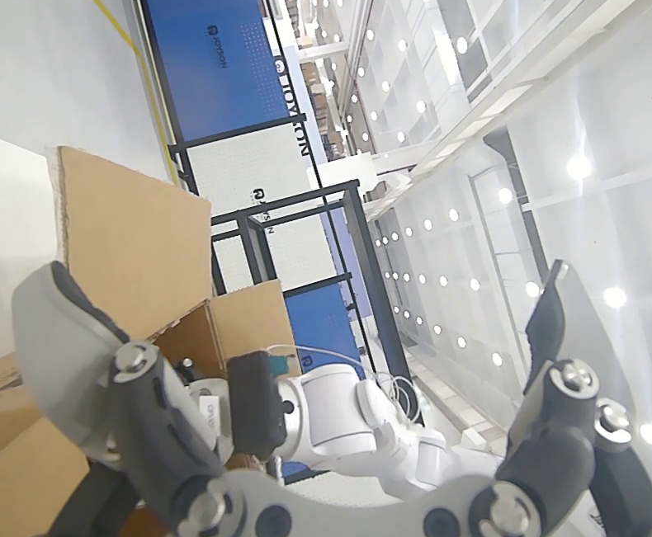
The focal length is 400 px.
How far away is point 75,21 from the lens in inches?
82.92

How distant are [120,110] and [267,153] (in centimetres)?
106.7

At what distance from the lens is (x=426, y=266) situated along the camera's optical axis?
23.154 ft

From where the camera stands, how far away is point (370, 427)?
0.421 meters

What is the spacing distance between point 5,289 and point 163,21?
350.0cm

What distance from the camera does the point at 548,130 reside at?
15.706ft

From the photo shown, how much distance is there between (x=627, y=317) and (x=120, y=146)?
5.283m

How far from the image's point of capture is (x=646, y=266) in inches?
160.48

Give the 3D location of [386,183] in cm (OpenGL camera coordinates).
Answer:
(103.4, 145.0, -665.0)

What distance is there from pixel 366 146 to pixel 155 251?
6.248 meters

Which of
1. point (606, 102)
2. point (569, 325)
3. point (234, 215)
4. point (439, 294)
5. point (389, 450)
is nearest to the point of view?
point (569, 325)

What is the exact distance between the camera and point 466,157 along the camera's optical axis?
6060 millimetres

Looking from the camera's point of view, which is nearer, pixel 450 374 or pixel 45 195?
pixel 45 195

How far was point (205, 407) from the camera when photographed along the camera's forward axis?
362 mm

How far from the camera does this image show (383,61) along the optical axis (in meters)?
5.880

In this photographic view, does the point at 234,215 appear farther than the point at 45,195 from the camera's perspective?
Yes

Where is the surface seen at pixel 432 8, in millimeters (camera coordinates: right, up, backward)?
(1469, 3603, -5123)

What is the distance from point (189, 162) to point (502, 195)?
174.53 inches

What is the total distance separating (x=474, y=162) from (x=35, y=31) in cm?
562.6

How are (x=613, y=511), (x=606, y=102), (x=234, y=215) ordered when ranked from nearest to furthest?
(x=613, y=511), (x=234, y=215), (x=606, y=102)

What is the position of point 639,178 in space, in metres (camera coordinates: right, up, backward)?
(3.398, 0.968, -3.898)

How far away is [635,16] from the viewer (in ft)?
11.603

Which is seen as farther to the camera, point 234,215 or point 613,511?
point 234,215
